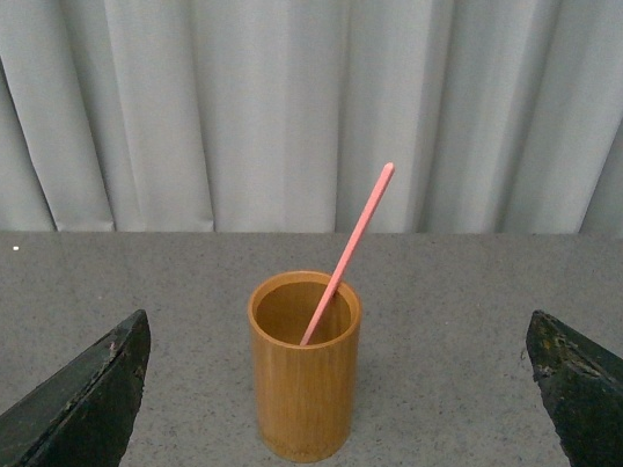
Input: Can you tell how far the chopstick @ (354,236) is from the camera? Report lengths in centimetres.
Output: roughly 33.4 centimetres
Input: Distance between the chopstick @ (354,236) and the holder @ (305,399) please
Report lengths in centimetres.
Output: roughly 11.8 centimetres
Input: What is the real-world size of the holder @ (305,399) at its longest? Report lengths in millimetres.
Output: roughly 147 millimetres
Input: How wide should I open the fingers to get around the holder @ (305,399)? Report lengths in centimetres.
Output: roughly 7.2 centimetres
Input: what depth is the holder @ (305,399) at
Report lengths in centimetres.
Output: roughly 31.8 centimetres
